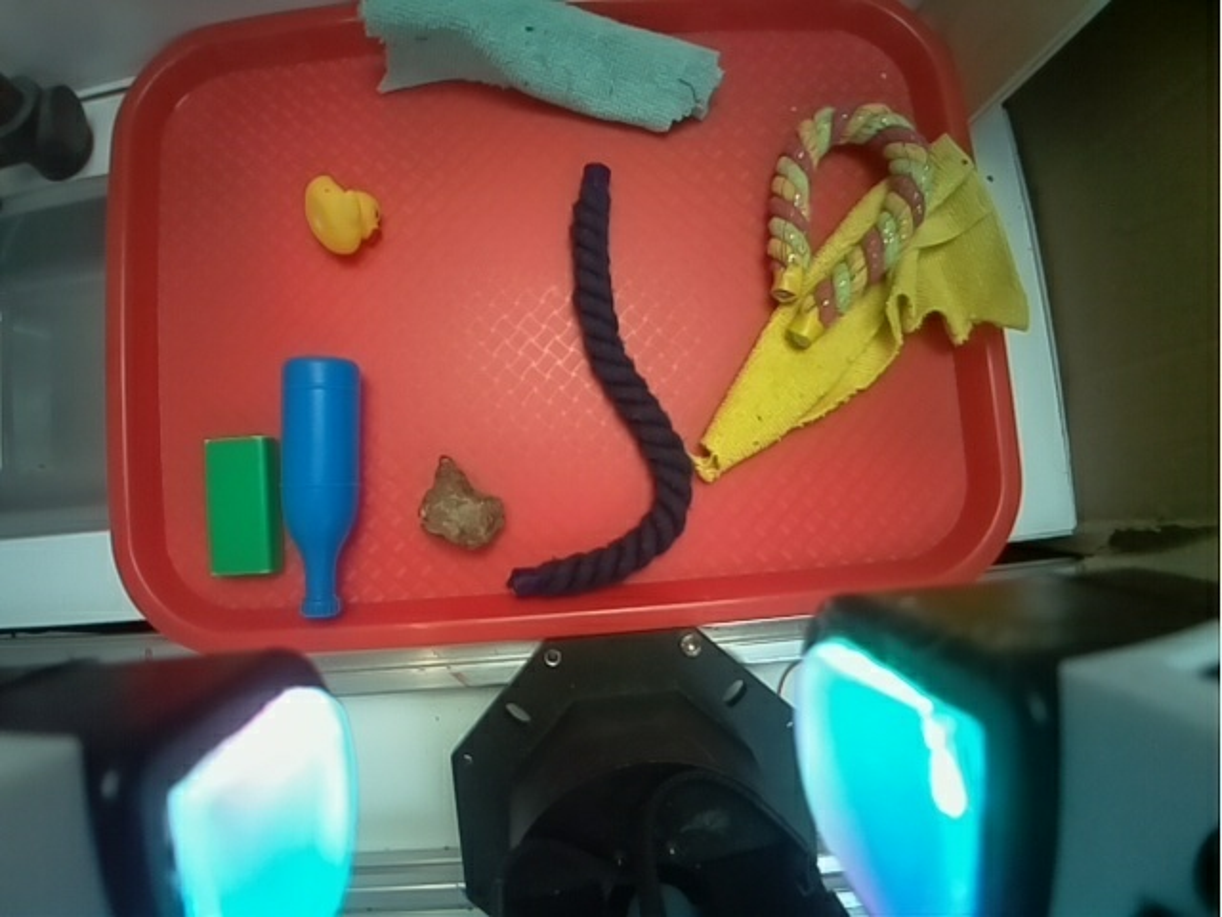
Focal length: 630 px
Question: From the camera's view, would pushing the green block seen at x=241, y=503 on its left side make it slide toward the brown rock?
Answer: Yes.

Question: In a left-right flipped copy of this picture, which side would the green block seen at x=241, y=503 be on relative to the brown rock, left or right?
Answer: Right.

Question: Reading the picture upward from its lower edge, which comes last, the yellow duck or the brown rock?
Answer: The yellow duck.

